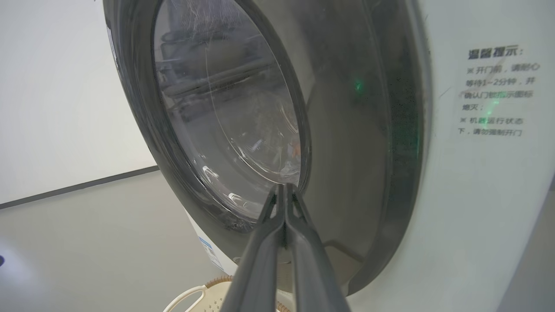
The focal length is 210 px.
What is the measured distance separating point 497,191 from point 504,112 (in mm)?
39

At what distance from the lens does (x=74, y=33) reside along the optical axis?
1082 millimetres

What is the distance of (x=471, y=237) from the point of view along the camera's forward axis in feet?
0.373

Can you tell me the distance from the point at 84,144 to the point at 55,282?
901 mm

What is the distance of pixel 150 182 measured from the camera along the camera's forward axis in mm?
1303

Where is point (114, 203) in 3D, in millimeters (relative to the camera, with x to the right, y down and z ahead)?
(-884, 258, 1130)

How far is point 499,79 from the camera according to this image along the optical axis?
0.270 ft

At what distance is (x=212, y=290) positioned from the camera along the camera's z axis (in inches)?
16.25

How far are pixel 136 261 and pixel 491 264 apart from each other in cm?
90.5

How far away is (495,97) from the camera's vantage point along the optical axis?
85mm

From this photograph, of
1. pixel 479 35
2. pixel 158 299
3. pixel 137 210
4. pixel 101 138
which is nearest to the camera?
pixel 479 35

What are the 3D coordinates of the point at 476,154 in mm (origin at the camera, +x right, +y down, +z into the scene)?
(94, -1, 98)

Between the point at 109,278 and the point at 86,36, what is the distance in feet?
4.117

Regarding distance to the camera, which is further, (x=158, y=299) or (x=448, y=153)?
(x=158, y=299)

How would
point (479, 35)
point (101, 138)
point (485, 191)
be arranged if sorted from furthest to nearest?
point (101, 138) > point (485, 191) > point (479, 35)

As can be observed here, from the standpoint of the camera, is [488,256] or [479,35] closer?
[479,35]

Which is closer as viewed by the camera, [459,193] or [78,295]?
[459,193]

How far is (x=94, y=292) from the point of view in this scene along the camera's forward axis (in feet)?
2.040

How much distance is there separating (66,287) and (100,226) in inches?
13.33

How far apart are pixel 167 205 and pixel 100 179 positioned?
0.740m

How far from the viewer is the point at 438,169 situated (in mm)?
111

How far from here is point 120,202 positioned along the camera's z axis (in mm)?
1137

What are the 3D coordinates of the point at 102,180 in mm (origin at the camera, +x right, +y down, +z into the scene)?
(-1162, 157, 1383)
